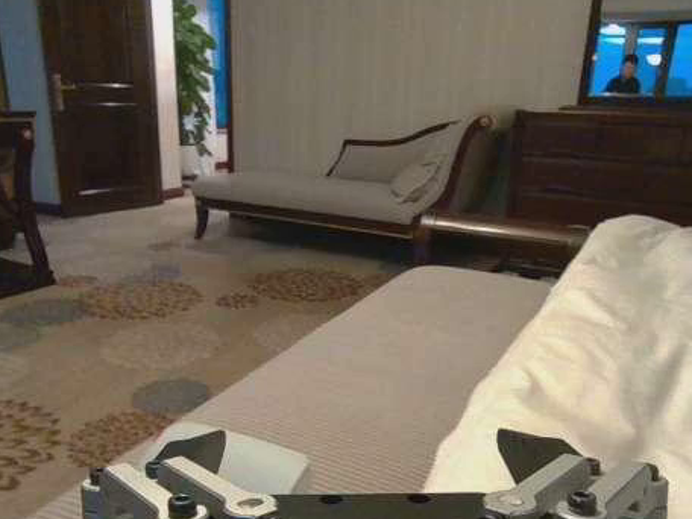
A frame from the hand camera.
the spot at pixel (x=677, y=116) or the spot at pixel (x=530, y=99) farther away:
spot at pixel (x=530, y=99)
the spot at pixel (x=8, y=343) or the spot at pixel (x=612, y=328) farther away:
spot at pixel (x=8, y=343)
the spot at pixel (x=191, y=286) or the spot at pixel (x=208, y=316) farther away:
spot at pixel (x=191, y=286)
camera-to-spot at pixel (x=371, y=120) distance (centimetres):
389
